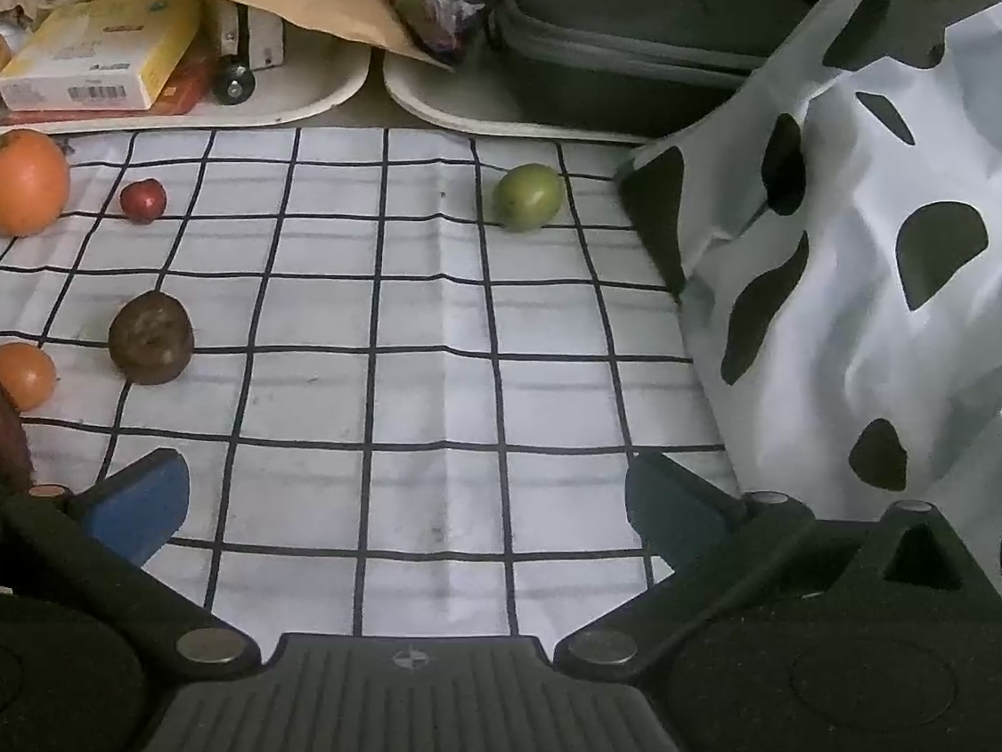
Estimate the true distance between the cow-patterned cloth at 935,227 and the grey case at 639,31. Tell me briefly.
Straight line: 0.164 m.
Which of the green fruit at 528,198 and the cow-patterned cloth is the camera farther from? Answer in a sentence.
It's the green fruit.
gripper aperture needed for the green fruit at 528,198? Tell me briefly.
0.032 m, roughly.
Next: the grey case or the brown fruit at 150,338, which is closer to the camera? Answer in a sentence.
The nearer one is the brown fruit.
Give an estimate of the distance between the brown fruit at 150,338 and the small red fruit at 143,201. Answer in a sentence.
They're about 0.089 m apart.
